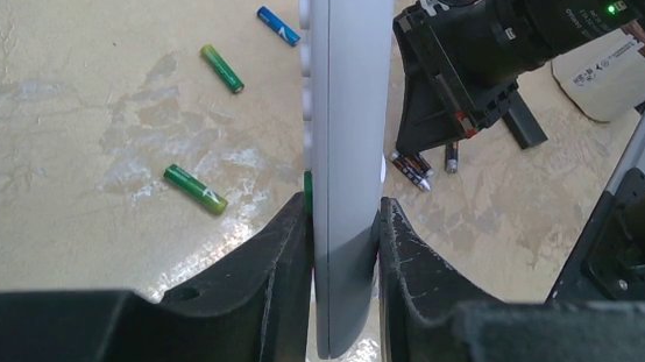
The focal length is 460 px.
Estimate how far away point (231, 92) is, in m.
0.343
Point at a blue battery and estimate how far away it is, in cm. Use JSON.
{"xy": [267, 16], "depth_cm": 39.2}
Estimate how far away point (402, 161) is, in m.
0.381
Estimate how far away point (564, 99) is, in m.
0.570
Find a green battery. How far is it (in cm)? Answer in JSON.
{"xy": [174, 174], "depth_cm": 28.1}
